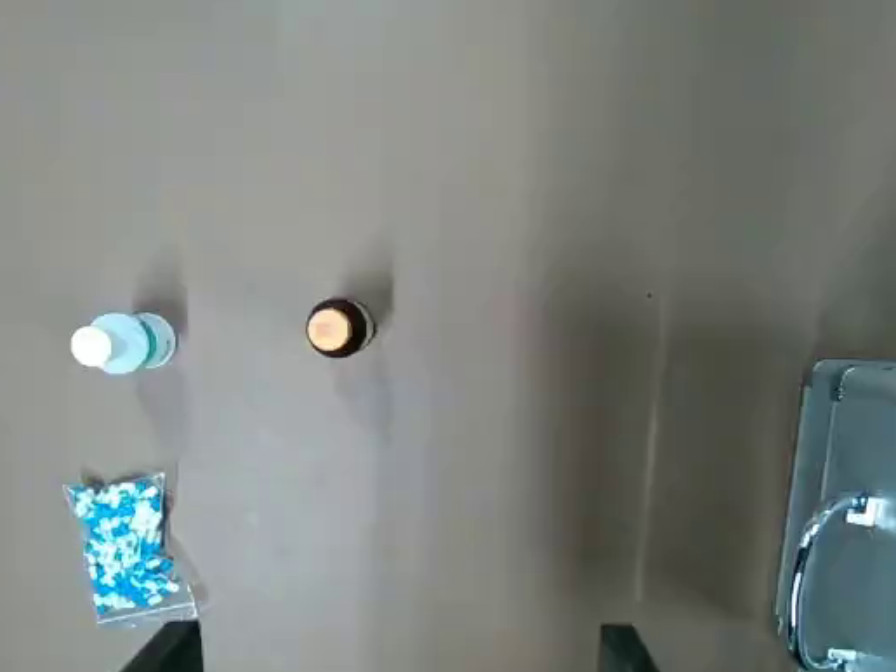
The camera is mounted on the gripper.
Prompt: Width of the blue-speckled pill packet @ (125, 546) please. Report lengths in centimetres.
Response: Around 8 centimetres, I'd say.

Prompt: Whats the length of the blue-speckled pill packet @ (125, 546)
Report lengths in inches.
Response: My estimate is 5 inches.

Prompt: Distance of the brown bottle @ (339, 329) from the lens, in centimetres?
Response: It's about 47 centimetres away.

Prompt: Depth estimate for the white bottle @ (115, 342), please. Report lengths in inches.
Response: Estimated at 19 inches.

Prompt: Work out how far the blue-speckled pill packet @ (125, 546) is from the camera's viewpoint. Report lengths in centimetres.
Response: It's 59 centimetres away.

